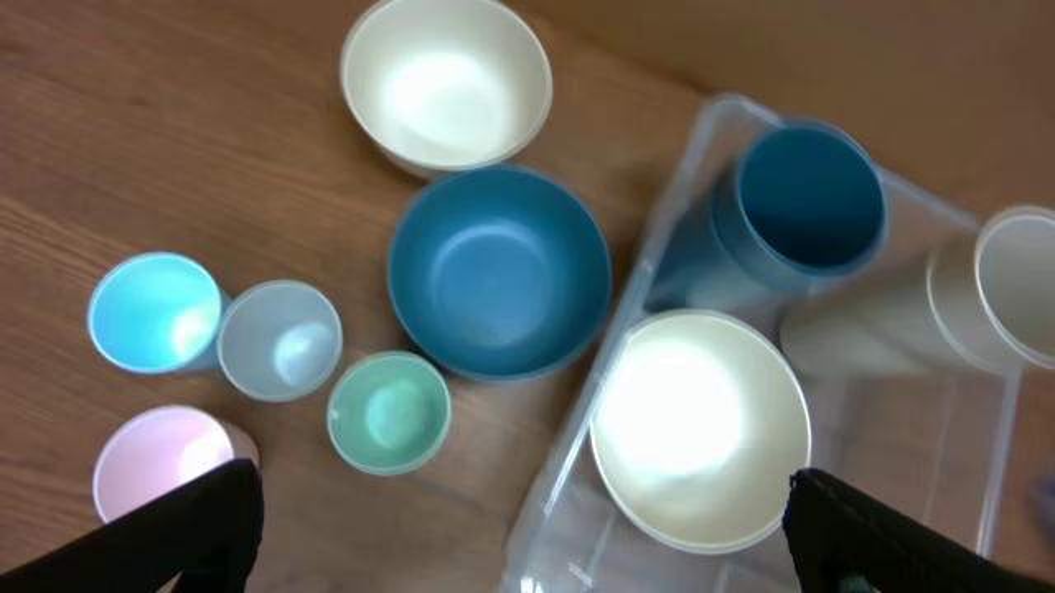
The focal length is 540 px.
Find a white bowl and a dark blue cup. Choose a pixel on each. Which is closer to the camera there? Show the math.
White bowl: at (445, 65), depth ~ 49.9 cm
Dark blue cup: at (785, 229), depth ~ 35.6 cm
Comparison: 35.6 < 49.9
Closer to the camera: dark blue cup
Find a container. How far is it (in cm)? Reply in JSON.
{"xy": [910, 434], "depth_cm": 49.4}
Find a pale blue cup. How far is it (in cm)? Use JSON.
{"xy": [159, 298], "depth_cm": 38.3}
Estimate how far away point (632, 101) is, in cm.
53.1
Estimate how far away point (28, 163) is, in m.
0.426
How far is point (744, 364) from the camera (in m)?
0.433
